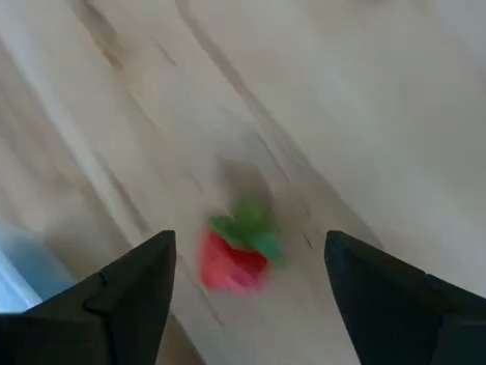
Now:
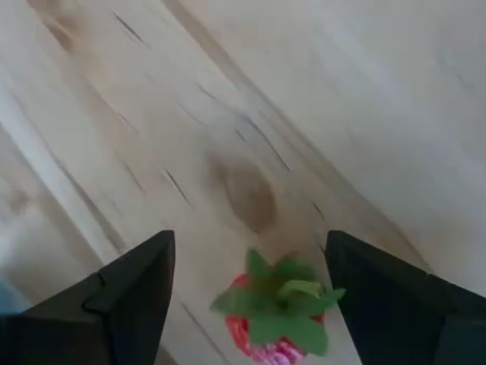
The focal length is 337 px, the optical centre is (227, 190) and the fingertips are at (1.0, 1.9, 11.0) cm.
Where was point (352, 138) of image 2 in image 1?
[338, 156]
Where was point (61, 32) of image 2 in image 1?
[112, 54]
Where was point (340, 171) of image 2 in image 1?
[326, 180]
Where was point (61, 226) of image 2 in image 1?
[95, 207]
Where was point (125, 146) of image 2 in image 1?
[153, 146]
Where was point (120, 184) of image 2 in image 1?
[146, 174]
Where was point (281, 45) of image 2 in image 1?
[287, 79]
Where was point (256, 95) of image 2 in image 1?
[265, 116]
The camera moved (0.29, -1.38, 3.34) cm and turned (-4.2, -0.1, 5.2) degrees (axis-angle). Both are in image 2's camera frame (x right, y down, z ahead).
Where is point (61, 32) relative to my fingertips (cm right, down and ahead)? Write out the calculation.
Match in image 1: (112, 54)
Lens distortion: small
Without the rotation = (112, 54) rotated by (4.2, 0.1, -5.2) degrees = (96, 36)
Parallax in x = 96 − 61 = 35 px
Pixels from centre = 96 − 227 = -131 px
Depth = (focal length × move right − pixels from centre × move ahead) / parallax = (337 × 0.29 − (-131) × 3.34) / 35 = (97.73 − (-437.54)) / 35 = 535.27 / 35 = 15.3 cm
Right of the camera = (x − centre x) × depth / focal length = (61 − 227) × 15.3 / 337 = -7.5 cm
Down from the camera = (y − centre y) × depth / focal length = (32 − 190) × 15.3 / 337 = -7.2 cm
From the fingertips = (right, down, depth) − fingertips = (-7.5, -7.2, 15.3) − (1.0, 1.9, 11.0) = (-8.5, -9.1, 4.3) cm
Between the fingers? no
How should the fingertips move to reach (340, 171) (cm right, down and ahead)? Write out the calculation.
Match in image 1: (326, 180)
Lens distortion: small
Without the rotation = (326, 180) rotated by (4.2, 0.1, -5.2) degrees = (325, 146)
Parallax in y = 146 − 171 = -25 px
Pixels from centre = 146 − 190 = -44 px
Depth = (focal length × move down − pixels from centre × move ahead) / parallax = (337 × (-1.38) − (-44) × 3.34) / (-25) = (-465.06 − (-146.96)) / (-25) = -318.1 / (-25) = 12.7 cm
Right of the camera = (x − centre x) × depth / focal length = (340 − 227) × 12.7 / 337 = 4.3 cm
Down from the camera = (y − centre y) × depth / focal length = (171 − 190) × 12.7 / 337 = -0.7 cm
From the fingertips = (right, down, depth) − fingertips = (4.3, -0.7, 12.7) − (1.0, 1.9, 11.0) = (3.3, -2.6, 1.7) cm
Between the fingers? no
